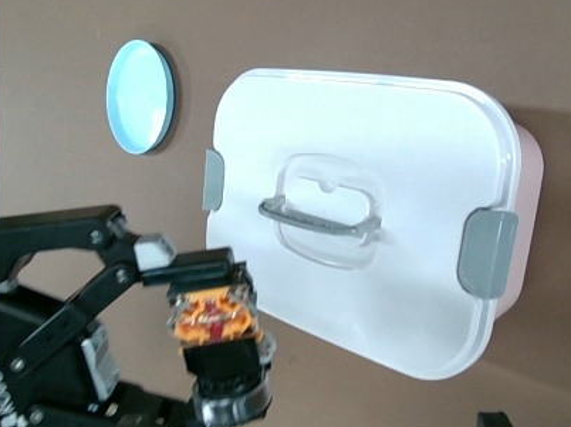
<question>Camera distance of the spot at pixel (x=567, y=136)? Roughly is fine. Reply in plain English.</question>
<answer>The image puts the spot at pixel (x=567, y=136) at a depth of 48 cm.</answer>
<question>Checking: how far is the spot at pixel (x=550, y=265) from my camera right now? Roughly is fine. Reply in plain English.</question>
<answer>The estimated depth of the spot at pixel (x=550, y=265) from the camera is 50 cm.</answer>
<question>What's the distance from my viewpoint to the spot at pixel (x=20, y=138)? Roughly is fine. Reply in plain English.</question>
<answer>By my estimate, the spot at pixel (x=20, y=138) is 135 cm from the camera.</answer>
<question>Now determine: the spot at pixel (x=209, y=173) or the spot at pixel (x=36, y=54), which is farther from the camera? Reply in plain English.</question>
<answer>In terms of distance to the camera, between the spot at pixel (x=209, y=173) and the spot at pixel (x=36, y=54) the larger belongs to the spot at pixel (x=36, y=54).</answer>
